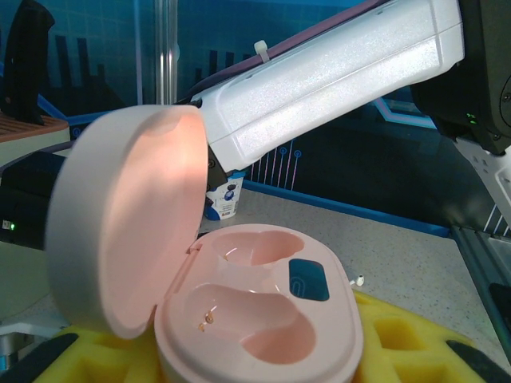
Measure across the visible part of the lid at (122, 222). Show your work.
Physical size ≈ 3.9 cm
Edges: (96, 329), (152, 105)
Size in pixels = √((152 − 96)² + (329 − 105)²) = 231 px
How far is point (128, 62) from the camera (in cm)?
68.9
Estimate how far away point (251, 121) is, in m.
0.204
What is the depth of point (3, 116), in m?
0.346
